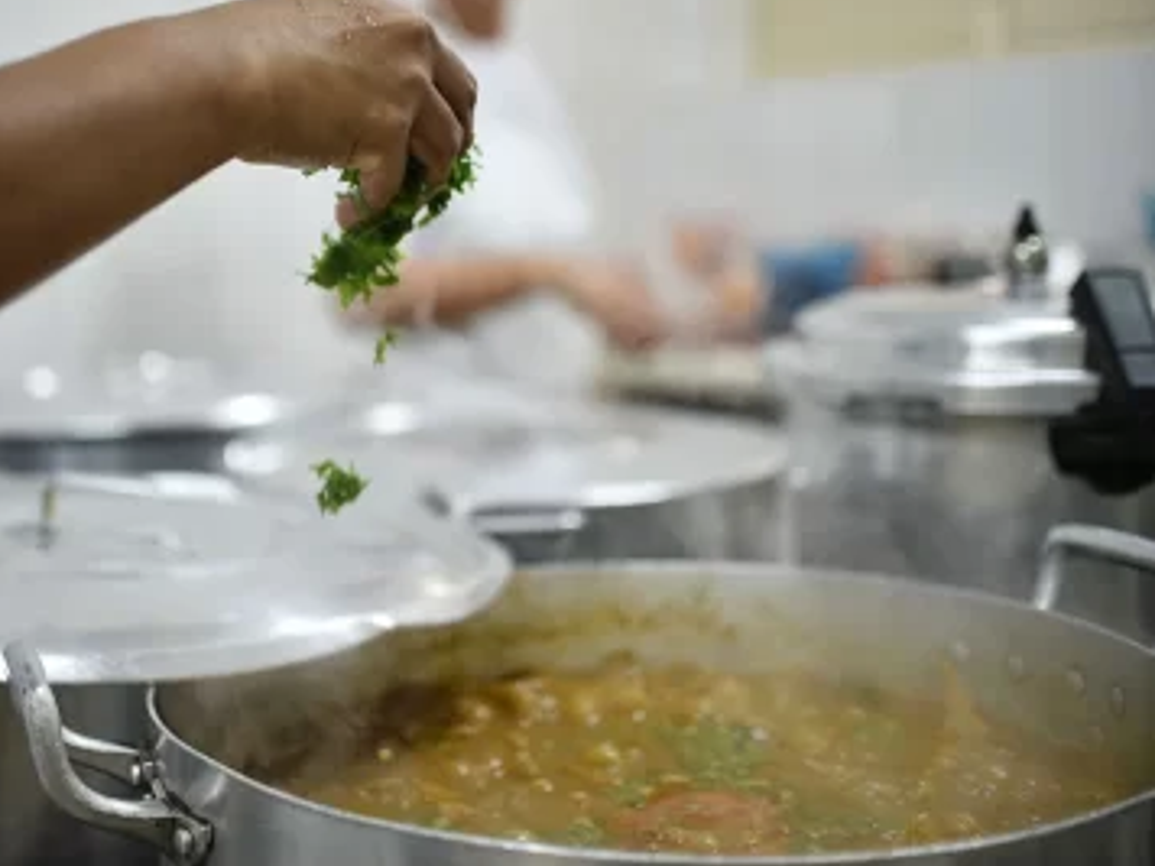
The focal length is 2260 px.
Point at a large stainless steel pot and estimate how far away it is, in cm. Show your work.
Location: (562, 475)
Opposite edges: (238, 442), (790, 501)
Span in pixels = √((790 − 238)² + (501 − 442)²) = 555 px
Real span ≈ 40.0 cm
Depth = focal length × real span ÷ span in pixels = 2260 × 40.0 ÷ 555 = 162.9 cm
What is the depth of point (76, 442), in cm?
175.5
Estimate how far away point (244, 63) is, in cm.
96.4
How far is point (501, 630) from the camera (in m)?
1.302
